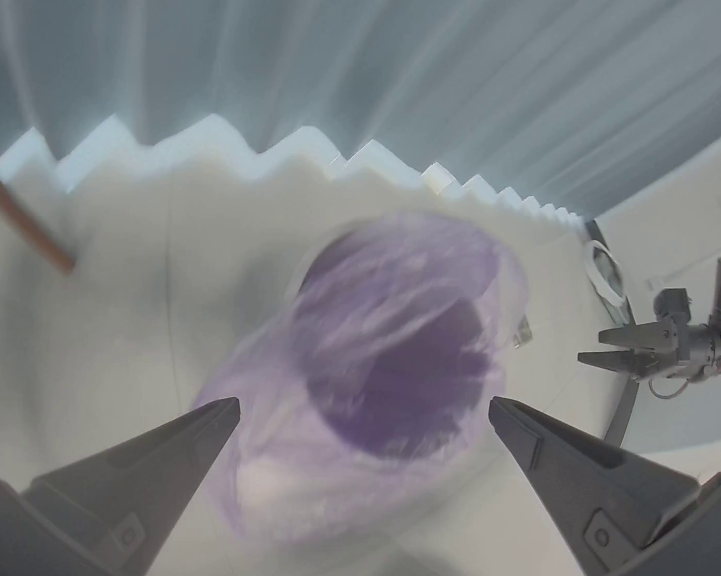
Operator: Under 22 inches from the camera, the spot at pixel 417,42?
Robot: Yes.
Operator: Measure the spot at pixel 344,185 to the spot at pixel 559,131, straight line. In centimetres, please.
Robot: Roughly 68.3 centimetres.
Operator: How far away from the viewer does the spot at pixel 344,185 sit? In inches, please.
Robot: About 23.1 inches.
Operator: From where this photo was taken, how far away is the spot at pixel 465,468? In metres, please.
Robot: It's 0.482 metres away.
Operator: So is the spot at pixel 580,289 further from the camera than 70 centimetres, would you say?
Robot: Yes.
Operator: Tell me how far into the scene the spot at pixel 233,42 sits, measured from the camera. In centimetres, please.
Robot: 30.5 centimetres.
